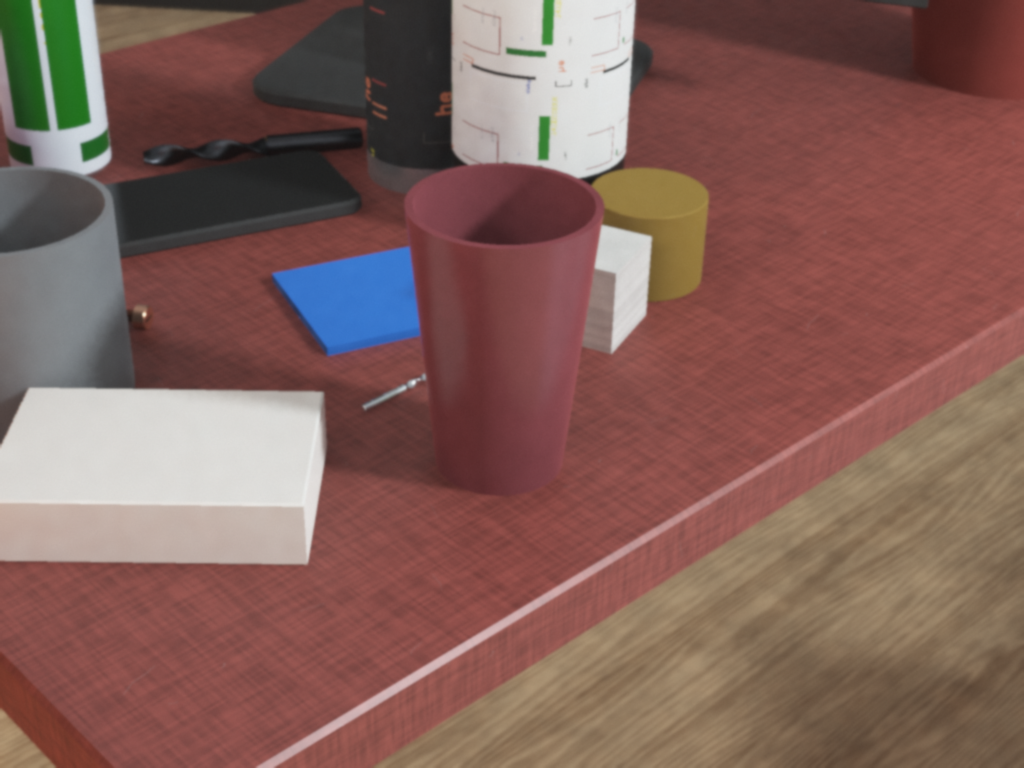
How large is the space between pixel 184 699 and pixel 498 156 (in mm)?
342

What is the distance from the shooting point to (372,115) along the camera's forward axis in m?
0.83

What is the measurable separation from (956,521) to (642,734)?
1.963 feet

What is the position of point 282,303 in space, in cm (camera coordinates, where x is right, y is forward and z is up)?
(-10.7, 73.3, 3.8)

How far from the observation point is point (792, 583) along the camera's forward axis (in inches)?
77.11

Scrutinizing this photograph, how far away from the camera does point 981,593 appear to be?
1.95 meters

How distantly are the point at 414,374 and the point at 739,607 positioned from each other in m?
1.30

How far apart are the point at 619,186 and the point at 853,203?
0.16 metres

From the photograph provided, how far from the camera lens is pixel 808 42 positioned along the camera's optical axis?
1054mm

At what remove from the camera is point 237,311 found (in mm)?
726

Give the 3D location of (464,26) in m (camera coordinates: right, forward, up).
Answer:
(-0.022, 0.741, 0.168)

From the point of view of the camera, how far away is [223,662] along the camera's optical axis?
1.719 feet

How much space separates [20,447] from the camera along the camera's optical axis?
0.58 meters

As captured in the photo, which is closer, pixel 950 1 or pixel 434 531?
pixel 434 531

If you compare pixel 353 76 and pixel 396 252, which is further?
pixel 353 76

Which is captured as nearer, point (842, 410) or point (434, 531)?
point (434, 531)

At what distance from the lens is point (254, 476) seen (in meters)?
0.57

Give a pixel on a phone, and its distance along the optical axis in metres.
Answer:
(228, 201), 0.806 metres
